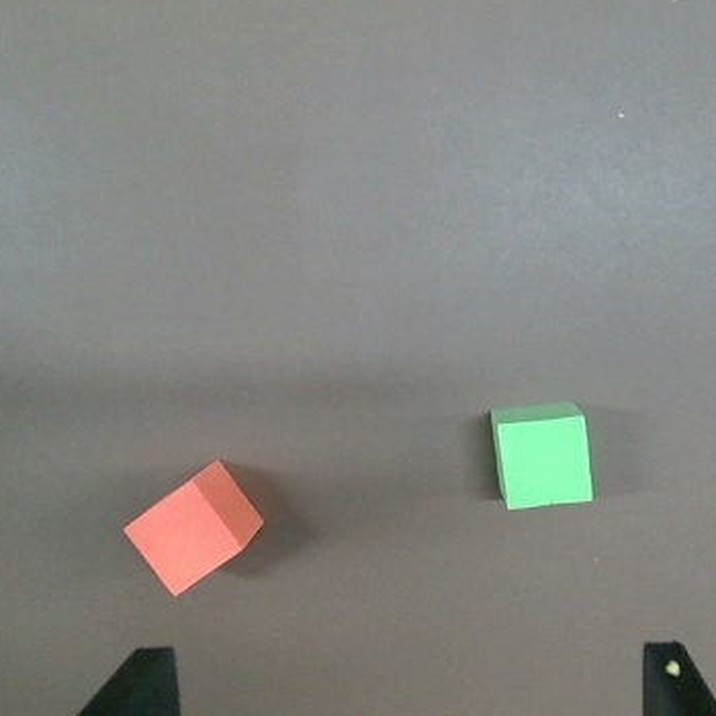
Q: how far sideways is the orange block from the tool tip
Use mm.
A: left by 161 mm
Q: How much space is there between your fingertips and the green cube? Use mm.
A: 376 mm
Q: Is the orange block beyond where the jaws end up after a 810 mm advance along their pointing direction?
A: no
